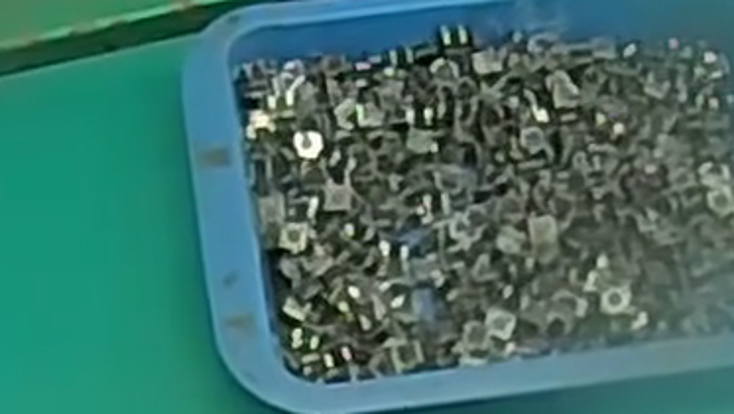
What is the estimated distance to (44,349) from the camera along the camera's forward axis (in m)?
0.348

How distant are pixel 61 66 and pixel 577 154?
142 millimetres

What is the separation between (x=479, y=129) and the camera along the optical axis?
375mm

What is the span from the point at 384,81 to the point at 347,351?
7.7cm

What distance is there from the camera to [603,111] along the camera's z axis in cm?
37.5

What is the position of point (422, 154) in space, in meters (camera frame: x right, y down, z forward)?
(0.014, -0.013, 0.371)

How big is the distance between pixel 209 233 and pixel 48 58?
0.287 feet

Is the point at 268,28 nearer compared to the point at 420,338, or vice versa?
the point at 420,338

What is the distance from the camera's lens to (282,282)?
0.347 m

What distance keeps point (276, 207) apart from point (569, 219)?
0.071 m

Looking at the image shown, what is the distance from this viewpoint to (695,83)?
390 millimetres

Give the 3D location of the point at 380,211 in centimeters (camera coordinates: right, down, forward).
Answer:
(0.3, 0.1, 36.1)

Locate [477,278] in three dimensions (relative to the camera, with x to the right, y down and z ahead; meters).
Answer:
(0.026, 0.017, 0.350)

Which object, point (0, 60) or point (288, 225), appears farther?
point (0, 60)

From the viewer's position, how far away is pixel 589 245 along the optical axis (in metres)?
0.356

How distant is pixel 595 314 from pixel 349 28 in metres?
0.099

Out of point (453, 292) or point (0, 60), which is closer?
point (453, 292)

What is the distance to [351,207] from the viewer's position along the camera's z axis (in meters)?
0.361

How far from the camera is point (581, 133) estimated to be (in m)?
0.373

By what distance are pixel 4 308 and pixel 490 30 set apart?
0.481 ft

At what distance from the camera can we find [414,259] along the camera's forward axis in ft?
1.159
